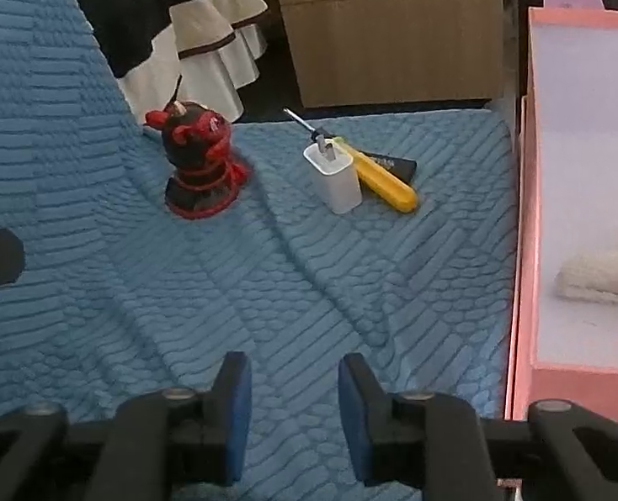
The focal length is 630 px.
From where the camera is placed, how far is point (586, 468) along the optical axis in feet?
0.23

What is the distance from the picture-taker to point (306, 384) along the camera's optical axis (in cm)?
41.1

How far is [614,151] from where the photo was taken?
47.6 cm

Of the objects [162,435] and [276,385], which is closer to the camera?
[162,435]

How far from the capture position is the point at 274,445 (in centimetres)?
38.4

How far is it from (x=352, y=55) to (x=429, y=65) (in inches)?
5.81

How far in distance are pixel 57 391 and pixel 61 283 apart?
100 mm

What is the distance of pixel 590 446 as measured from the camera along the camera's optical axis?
79 millimetres

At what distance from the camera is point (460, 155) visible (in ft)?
1.70

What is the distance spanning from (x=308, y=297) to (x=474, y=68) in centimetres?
82.2

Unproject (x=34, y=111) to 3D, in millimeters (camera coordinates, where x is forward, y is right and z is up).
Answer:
(500, -239, 121)

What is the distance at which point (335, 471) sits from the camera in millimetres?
363

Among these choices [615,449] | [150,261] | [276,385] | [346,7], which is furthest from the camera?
[346,7]

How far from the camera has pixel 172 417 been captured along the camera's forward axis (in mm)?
90

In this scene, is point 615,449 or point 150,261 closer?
point 615,449

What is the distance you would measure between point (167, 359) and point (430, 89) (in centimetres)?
89.8

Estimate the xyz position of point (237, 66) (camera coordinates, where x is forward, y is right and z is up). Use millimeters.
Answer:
(1032, -121, 314)

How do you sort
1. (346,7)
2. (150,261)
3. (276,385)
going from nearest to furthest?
(276,385), (150,261), (346,7)

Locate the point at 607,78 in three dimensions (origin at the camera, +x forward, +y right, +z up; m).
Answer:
(0.454, 0.244, 0.138)

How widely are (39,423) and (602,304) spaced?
0.38m

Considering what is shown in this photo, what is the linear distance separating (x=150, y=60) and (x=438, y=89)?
2.082 feet

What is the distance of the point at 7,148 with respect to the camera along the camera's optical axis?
48.0cm
